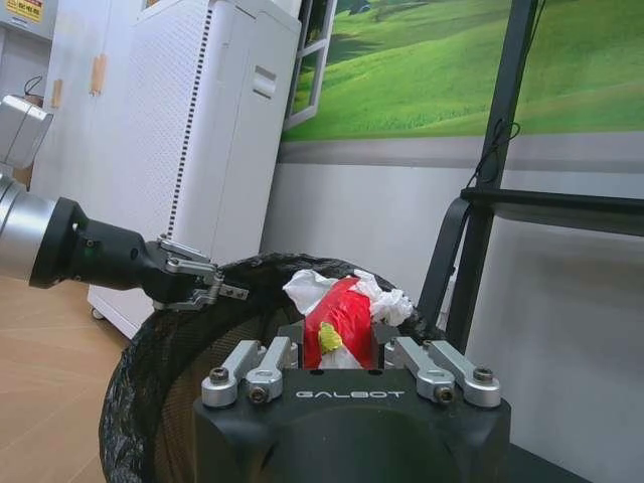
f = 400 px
Q1. Which of the two, the spot at 254,195 or the spot at 619,444, is further from the camera? Use a full sentence.
A1. Seen from the camera, of the spot at 254,195 and the spot at 619,444 the further one is the spot at 254,195.

Q2. Work out how far the spot at 473,122 is from the camera's viewpoint. No need to be exact. Use a full sentence.
A2. The z-distance from the camera to the spot at 473,122 is 104 cm.

Q3. Which is the closer of the two, the spot at 90,229 or the spot at 212,111? Use a full sentence.
A3. In the depth comparison of the spot at 90,229 and the spot at 212,111, the closer one is the spot at 90,229.

Q4. What's the range from the camera to the spot at 273,41? No need to be exact. Use a full sentence.
A4. Measured from the camera, the spot at 273,41 is 112 cm away.

Q5. How far does the spot at 259,214 lie from the point of view of this shot? No need to be exact. Tell me briefly.
A5. The camera depth at the spot at 259,214 is 119 cm.

Q6. dist the spot at 254,195 to the spot at 273,41? No need to be exact. Use a full sentence.
A6. The Euclidean distance from the spot at 254,195 to the spot at 273,41 measures 44 cm.

